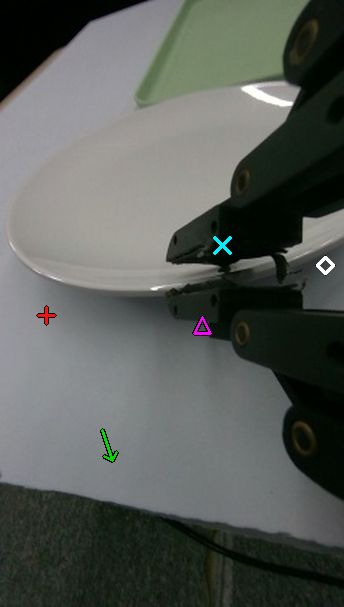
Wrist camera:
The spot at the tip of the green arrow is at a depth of 106 millimetres.
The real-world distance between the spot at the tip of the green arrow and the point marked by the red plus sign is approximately 80 millimetres.
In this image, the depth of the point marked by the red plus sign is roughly 155 millimetres.
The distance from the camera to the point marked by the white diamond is 137 millimetres.
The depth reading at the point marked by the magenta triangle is 128 millimetres.
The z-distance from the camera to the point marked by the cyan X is 79 millimetres.
